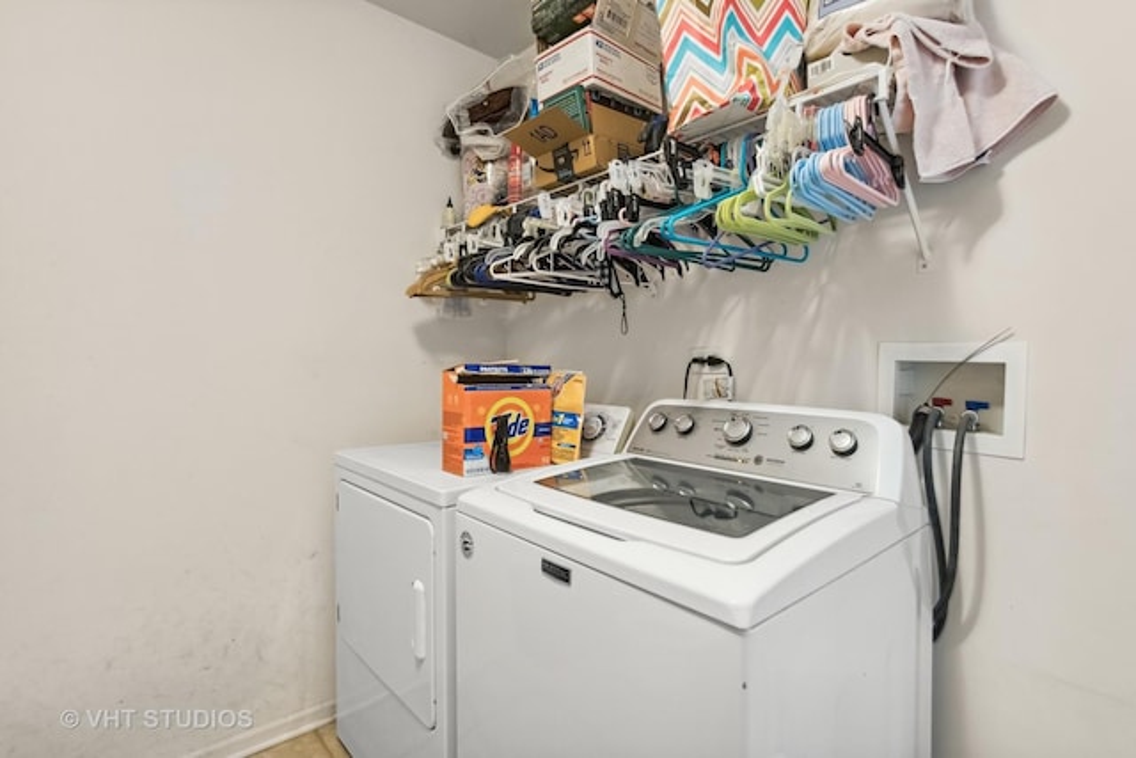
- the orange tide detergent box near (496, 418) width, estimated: 0.27 m
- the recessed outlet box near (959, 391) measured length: 0.26 m
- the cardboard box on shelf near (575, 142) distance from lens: 1.43 m
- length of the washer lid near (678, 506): 0.55 m
